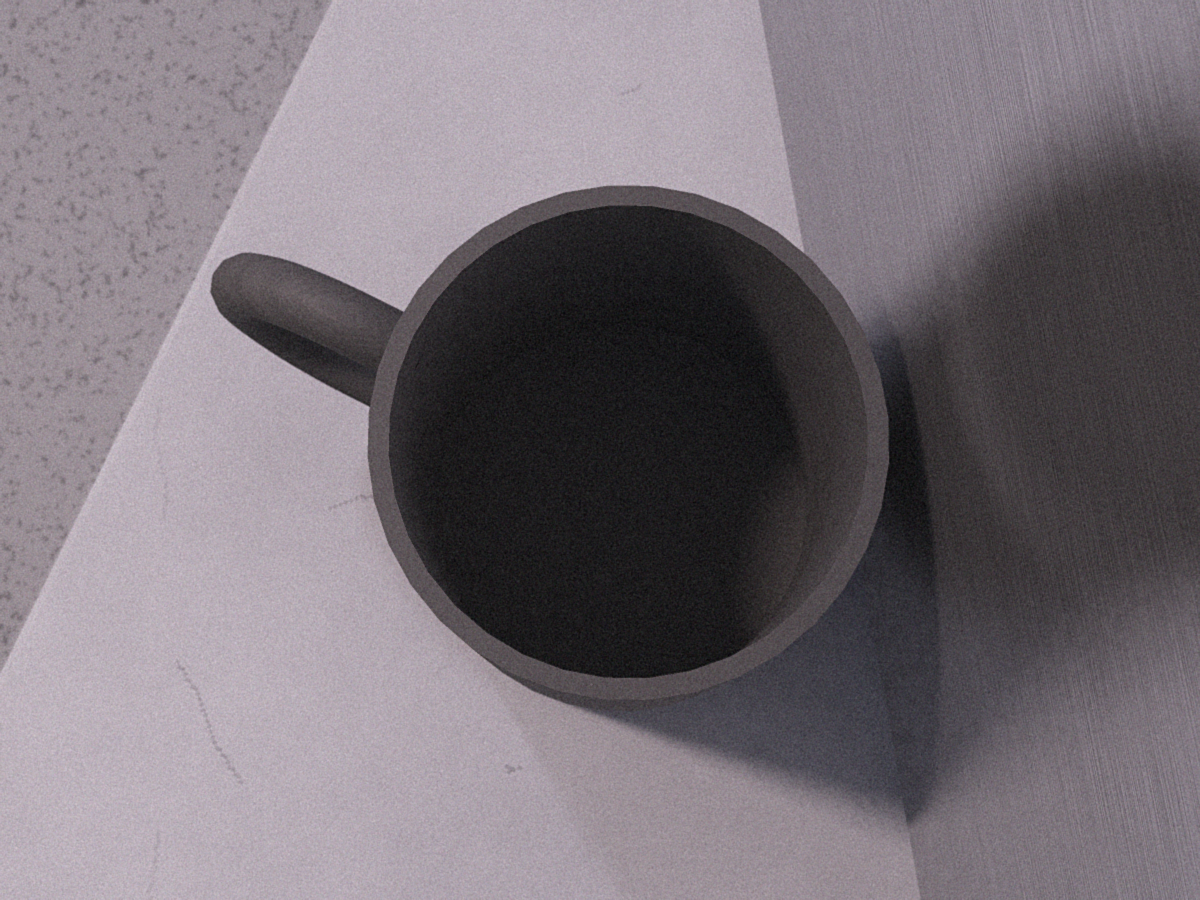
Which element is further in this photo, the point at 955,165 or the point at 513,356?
the point at 513,356

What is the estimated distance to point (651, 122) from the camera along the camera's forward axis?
1.190 feet

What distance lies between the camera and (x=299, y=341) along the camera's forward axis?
12.68 inches

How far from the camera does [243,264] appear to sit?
28.9cm

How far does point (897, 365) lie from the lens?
0.284 m

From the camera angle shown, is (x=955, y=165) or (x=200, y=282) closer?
(x=955, y=165)

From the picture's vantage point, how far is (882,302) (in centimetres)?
28.8

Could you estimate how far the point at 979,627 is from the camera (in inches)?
10.03

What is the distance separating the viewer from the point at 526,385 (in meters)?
0.351

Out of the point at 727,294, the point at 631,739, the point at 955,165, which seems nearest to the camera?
the point at 955,165

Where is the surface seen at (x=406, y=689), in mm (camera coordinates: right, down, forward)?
(-35, 44, 346)

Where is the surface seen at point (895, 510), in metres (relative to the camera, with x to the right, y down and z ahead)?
(0.047, 0.010, 0.305)

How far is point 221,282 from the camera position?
0.293 m

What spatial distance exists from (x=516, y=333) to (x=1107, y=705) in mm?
158

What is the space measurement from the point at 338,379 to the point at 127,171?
2.310 feet

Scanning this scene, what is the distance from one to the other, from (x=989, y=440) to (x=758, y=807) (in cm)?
13.0

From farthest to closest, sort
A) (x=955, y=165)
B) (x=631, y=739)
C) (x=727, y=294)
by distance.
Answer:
(x=631, y=739)
(x=727, y=294)
(x=955, y=165)

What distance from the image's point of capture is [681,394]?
13.80 inches

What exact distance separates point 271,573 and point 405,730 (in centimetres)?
3.8

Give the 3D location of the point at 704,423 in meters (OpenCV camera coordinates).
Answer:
(0.019, -0.005, 0.350)

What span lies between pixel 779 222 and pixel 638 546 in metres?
0.068

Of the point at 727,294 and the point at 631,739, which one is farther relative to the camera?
the point at 631,739
